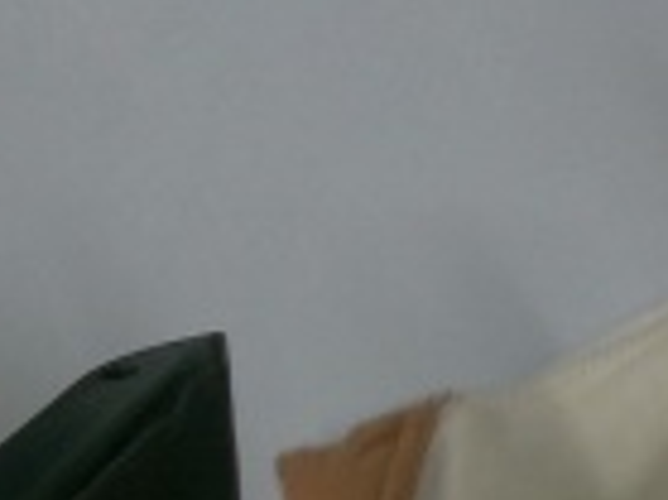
[INFO] dist point x=463, y=276 to point x=636, y=213 (metres): 0.030
[INFO] viewer distance to point x=141, y=228 (metres): 0.197
[INFO] larger camera distance point x=636, y=213 or point x=338, y=98: point x=338, y=98
[INFO] point x=391, y=391 observed depth (metres): 0.163
[INFO] dist point x=343, y=170 to point x=391, y=391 (metres): 0.044
[INFO] estimated depth of point x=545, y=161 (metres): 0.175
[INFO] point x=463, y=276 z distance from camera (metres): 0.169
